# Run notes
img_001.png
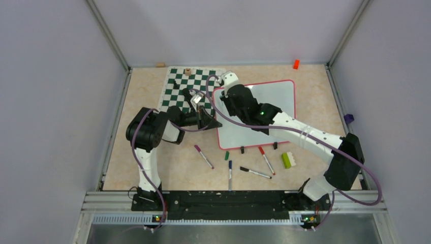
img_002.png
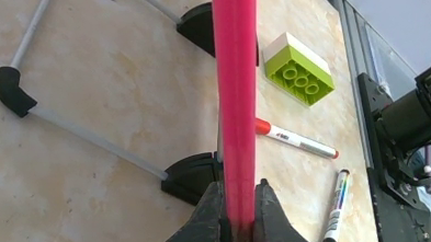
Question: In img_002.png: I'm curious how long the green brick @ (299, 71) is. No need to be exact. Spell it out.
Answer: Seventy-six millimetres

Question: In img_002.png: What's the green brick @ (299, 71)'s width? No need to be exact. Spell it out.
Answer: Forty-five millimetres

